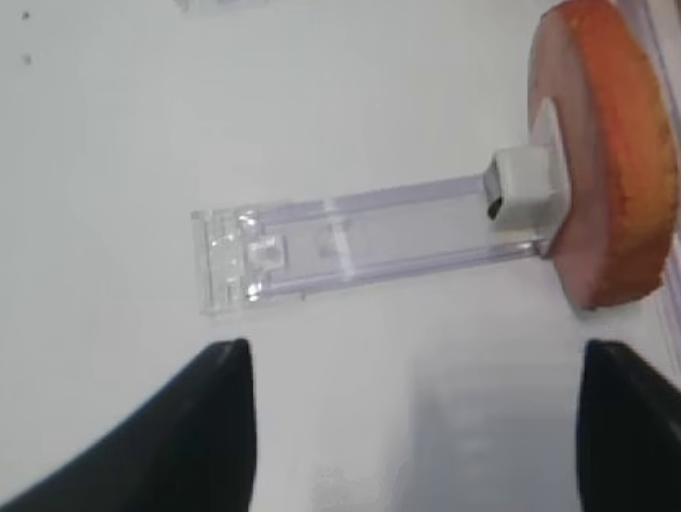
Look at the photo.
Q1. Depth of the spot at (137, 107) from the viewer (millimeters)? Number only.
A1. 324

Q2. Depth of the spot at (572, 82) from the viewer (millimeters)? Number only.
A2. 222

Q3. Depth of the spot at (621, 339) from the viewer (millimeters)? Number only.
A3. 287

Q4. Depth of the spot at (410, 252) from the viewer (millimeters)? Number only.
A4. 300

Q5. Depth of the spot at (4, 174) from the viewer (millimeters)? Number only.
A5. 322

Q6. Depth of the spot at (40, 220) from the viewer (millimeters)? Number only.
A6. 316

